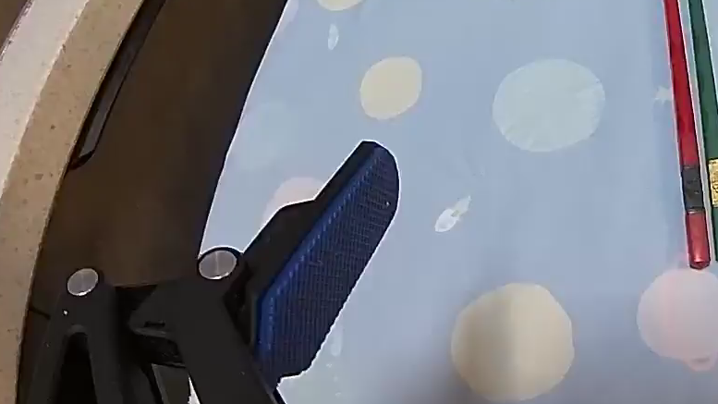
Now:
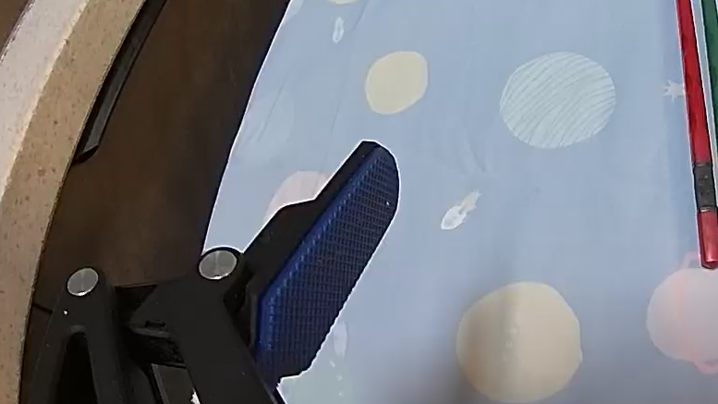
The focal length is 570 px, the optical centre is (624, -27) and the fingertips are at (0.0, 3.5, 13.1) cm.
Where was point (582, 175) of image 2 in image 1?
[573, 178]
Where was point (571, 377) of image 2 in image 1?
[564, 376]
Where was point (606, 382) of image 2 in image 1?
[599, 380]
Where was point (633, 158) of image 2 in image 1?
[623, 161]
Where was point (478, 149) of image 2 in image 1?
[470, 153]
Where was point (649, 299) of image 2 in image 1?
[639, 300]
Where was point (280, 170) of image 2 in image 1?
[276, 175]
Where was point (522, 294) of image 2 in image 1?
[516, 295]
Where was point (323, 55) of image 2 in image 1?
[318, 61]
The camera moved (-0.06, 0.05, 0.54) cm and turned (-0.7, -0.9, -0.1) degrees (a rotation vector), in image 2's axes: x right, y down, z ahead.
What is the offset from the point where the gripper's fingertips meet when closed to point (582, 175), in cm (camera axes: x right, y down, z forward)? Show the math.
Same point in image 1: (573, 178)
Lens distortion: small
With the camera's turn undone = (573, 178) rotated by (0.7, 0.9, 0.1) degrees = (582, 170)
Shift in y = 170 − 175 = -5 px, too small to triangulate
Depth ≈ 20.8 cm
Right of the camera ≈ -1.6 cm
Down from the camera ≈ 7.7 cm
From the fingertips = (right, down, depth) − fingertips = (-1.6, 7.7, 20.8) − (0.0, 3.5, 13.1) = (-1.6, 4.2, 7.7) cm
Between the fingers? no
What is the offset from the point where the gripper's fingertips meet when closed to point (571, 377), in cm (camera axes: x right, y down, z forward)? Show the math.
Same point in image 1: (564, 376)
Lens distortion: too large to triangulate
Depth ≈ 15.5 cm
Right of the camera ≈ -1.8 cm
Down from the camera ≈ 13.5 cm
From the fingertips = (right, down, depth) − fingertips = (-1.8, 13.5, 15.5) − (0.0, 3.5, 13.1) = (-1.8, 10.0, 2.4) cm
Between the fingers? no
